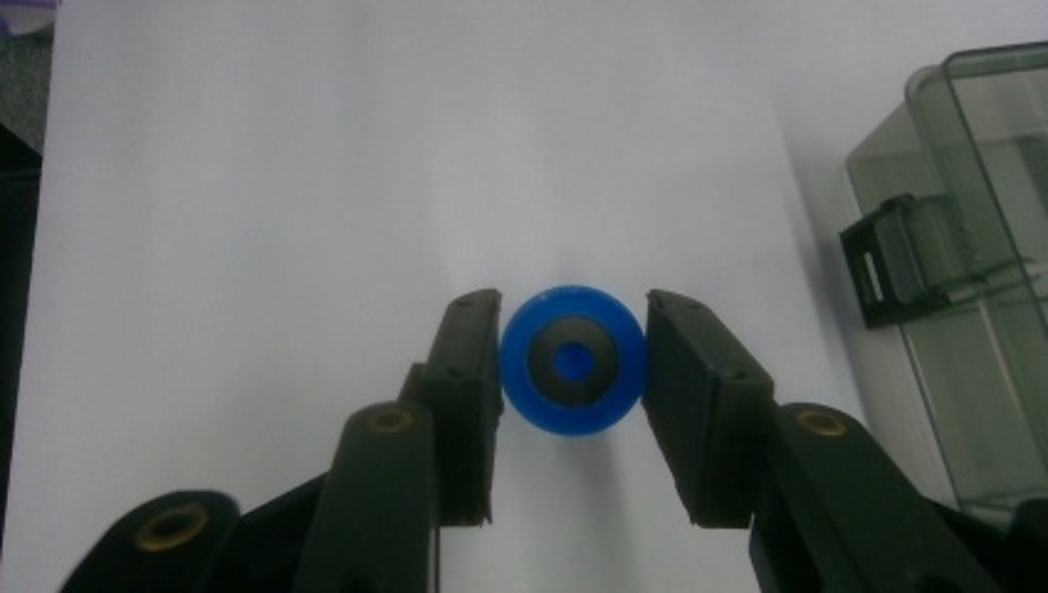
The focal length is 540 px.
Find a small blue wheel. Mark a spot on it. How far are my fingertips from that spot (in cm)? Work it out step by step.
Where the fingertips would meet: at (565, 327), depth ~ 11.2 cm
Small blue wheel: at (572, 364), depth ~ 8.7 cm
Ahead = object depth - fingertip depth = 8.7 - 11.2 = -2.5 cm
Right of the fingertips ~ -0.1 cm
Down from the fingertips ~ 0.4 cm
Straight-line distance = sqrt(ahead**2 + right**2 + down**2) = sqrt((-2.5)**2 + (-0.1)**2 + 0.4**2) = 2.5 cm
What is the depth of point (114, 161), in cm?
15.5
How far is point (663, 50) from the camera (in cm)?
16.4
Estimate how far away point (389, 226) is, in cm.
14.9
